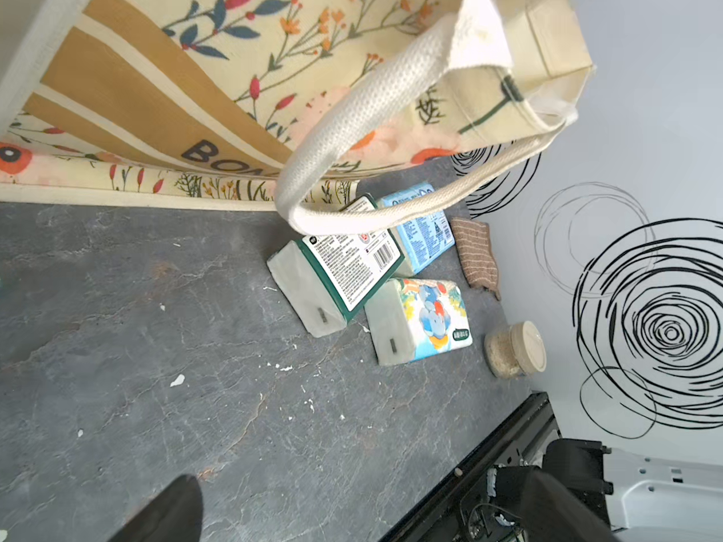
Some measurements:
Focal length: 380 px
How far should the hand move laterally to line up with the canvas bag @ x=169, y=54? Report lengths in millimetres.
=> left: 87 mm
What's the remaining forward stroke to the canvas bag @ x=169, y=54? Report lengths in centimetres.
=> 13.1 cm
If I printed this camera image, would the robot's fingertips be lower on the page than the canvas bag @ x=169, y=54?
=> yes
